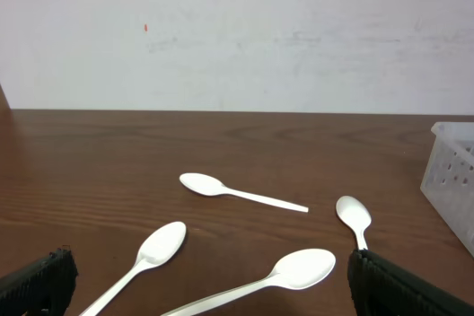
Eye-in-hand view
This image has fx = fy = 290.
> what's the forward distance to the white plastic spoon at 305,266 from the fingertips along the gripper's pointing direction
Round it.
5 in
> Quick sanity check: is the white basket at 456,188 closer than 8 in to the end effector tips?
Options: No | Yes
No
> sideways offset the white plastic spoon at 305,266 vs gripper
Options: right: 4 in | left: 4 in
right: 4 in
